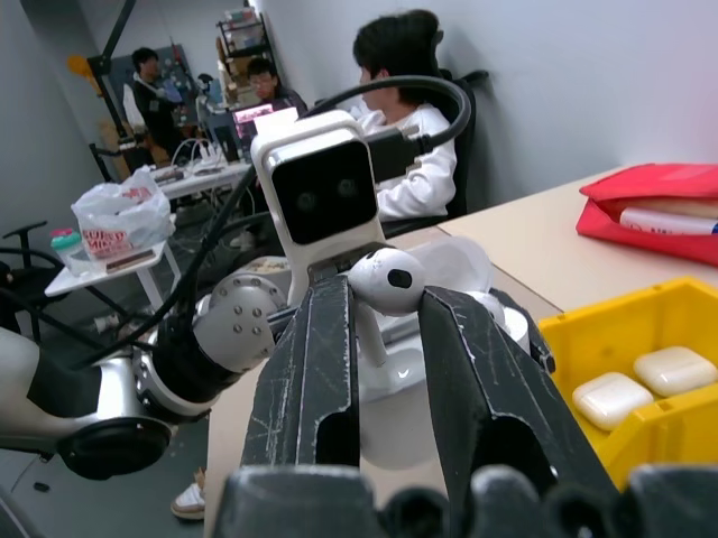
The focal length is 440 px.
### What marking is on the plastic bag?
The white plastic bag has red lettering printed on it.

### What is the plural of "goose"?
The plural of "goose" is "geese".

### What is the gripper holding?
The gripper is holding a white wireless earbud.

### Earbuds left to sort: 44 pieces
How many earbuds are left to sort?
There are 44 pieces left to sort.

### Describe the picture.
A robot gripper holds a white earbud over a table with a yellow bin and a red pouch, while another robot arm and several people appear in the room behind.

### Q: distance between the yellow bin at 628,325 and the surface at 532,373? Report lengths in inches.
13.9

